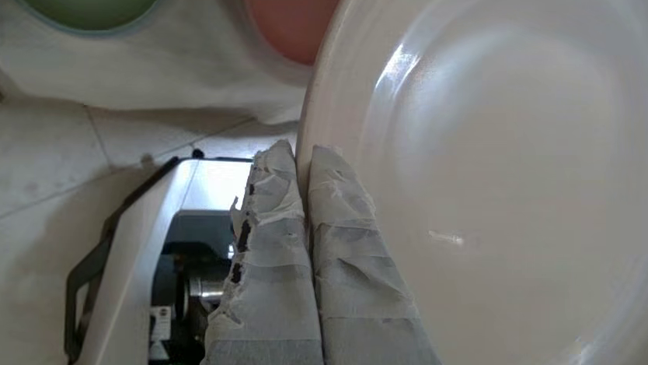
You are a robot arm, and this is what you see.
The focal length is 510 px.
How far away does the point at (x=62, y=247) sit from the point where this was shot? In cm, please. No need to be exact. Don't use digits.
=> ninety-five centimetres
What's the depth of the plate at (x=538, y=171) in this frame? In cm, please. No need to be exact. Don't use digits.
=> nineteen centimetres
Quick one: depth of the point at (x=185, y=26)? In cm, please. No need to be exact. Don't use digits.
=> sixty centimetres
What's the distance to the point at (x=350, y=29) from the camera position? In cm, please. No need to be exact. Don't use digits.
=> fourteen centimetres
Kindly provide the distance between the point at (x=62, y=247) and the point at (x=350, y=29). In cm, please. No need to be exact. Don't use digits.
=> ninety-eight centimetres
The point at (x=611, y=116) is how far from the camera? In cm, please. No need to be exact. Don't use digits.
=> twenty centimetres
If I drew a straight line from the point at (x=611, y=116) to the plate at (x=538, y=171), how long would it be? In cm, please. No need to be exact. Don't use digits.
=> four centimetres
Work out how far the point at (x=325, y=0) is from the camera's viewpoint. In cm, please. No need to be exact. Don't use digits.
=> sixty-nine centimetres
